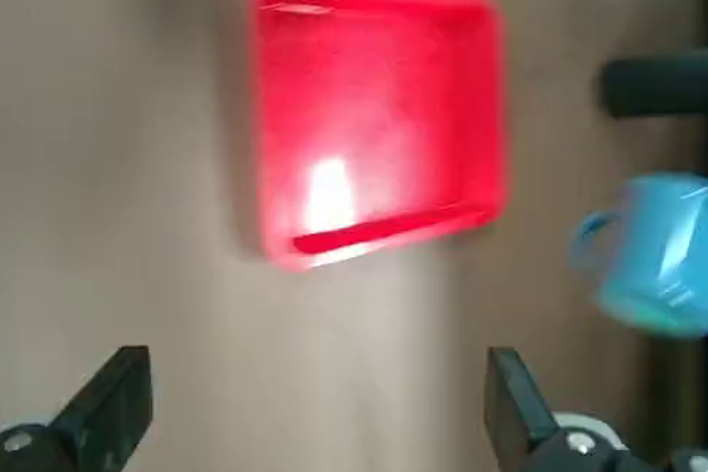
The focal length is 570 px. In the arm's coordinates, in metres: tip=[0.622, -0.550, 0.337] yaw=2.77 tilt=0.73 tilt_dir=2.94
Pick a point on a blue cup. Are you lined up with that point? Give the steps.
Blue cup: at (686, 298)
Where the gripper would land if lowered vertically: (42, 238)
Error right in the image ≈ 0.294 m
Error up in the image ≈ -0.033 m
Image right, in the arm's axes = (cos(yaw), sin(yaw)) = (cos(2.77), sin(2.77)) = (-0.932, 0.363)
Image up, in the arm's axes = (-sin(yaw), cos(yaw)) = (-0.363, -0.932)
Move = error right × image right + error up × image up = 0.294 × (-0.932, 0.363) + (-0.033) × (-0.363, -0.932) = (-0.262, 0.137) m
Goal = tip + move = (0.622, -0.550) + (-0.262, 0.137) = (0.360, -0.413) m
Distance to move = √((-0.262)² + 0.137²) = 0.296 m
Lined up (within 0.02 m)? 0.296 ≥ 0.02, so no
